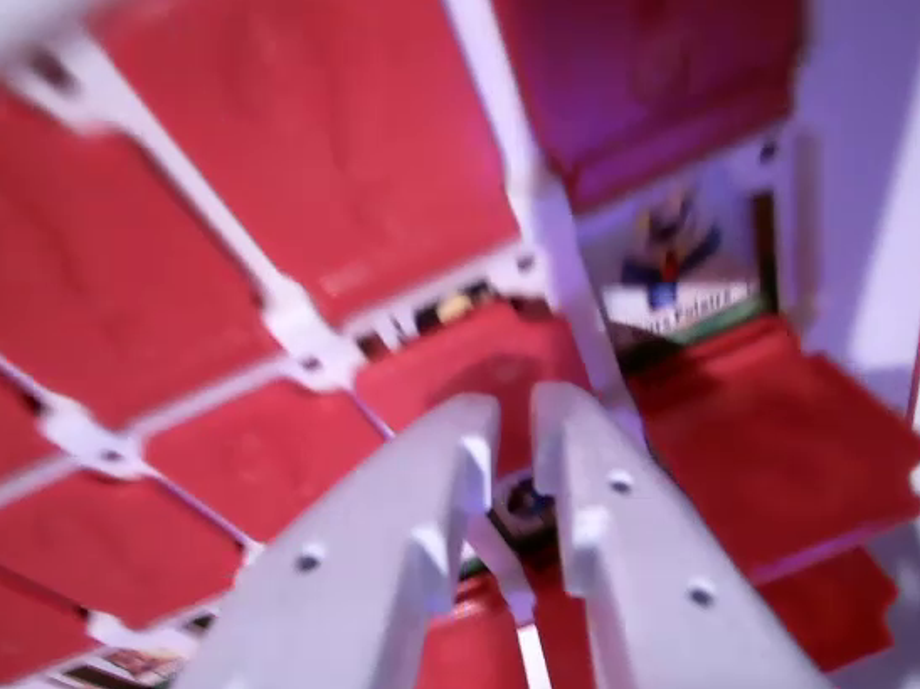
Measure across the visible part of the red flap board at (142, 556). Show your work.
Actual size ≈ 3.4 cm
Endpoints: (26, 497), (215, 594)
Size in the image = √((215 - 26)² + (594 - 497)²) = 212 px
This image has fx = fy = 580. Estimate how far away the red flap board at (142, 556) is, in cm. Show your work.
Distance from the camera = focal length × actual size / size in the image = 580 × 3.4 / 212 = 9.3 cm
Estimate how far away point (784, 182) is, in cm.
7.0
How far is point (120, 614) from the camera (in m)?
0.098
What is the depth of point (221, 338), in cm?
6.9
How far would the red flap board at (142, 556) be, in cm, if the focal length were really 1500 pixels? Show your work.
Distance from the camera = focal length × actual size / size in the image = 1500 × 3.4 / 212 = 24.1 cm
